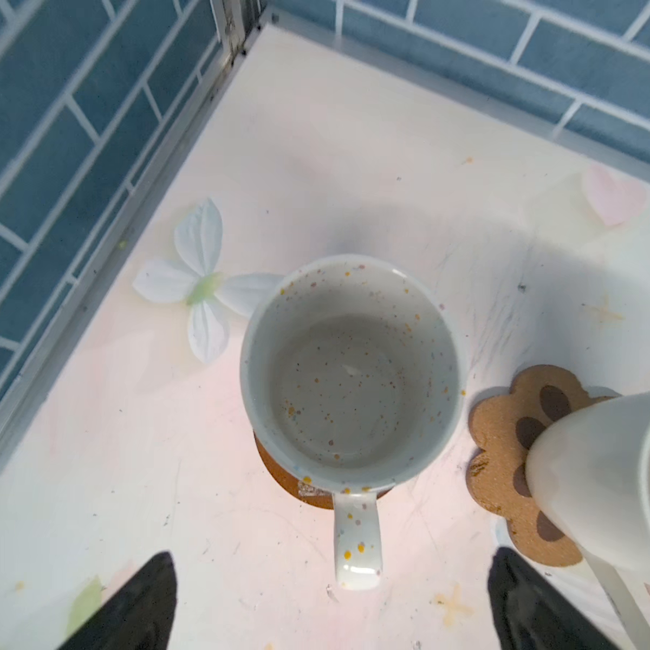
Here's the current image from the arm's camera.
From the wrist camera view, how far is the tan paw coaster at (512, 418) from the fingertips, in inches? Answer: 7.6 inches
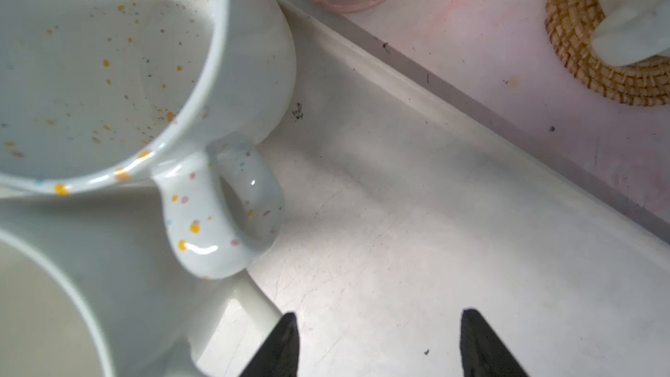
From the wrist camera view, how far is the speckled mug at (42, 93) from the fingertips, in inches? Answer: 5.2 inches
